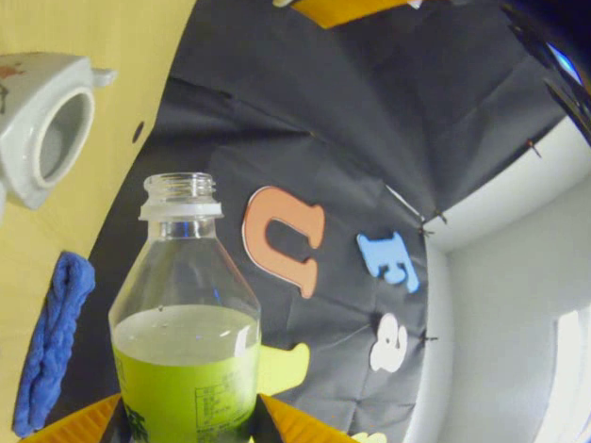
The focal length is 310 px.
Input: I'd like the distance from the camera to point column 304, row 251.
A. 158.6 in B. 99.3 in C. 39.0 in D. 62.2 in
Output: C. 39.0 in
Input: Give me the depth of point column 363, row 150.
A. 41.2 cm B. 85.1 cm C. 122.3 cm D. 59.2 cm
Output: C. 122.3 cm
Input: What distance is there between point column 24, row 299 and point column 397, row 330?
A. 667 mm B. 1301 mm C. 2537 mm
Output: B. 1301 mm
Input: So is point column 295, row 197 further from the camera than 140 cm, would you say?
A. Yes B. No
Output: B. No
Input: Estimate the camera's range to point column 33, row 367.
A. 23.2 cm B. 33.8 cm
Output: A. 23.2 cm
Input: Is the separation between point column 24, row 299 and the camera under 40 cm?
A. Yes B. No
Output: A. Yes
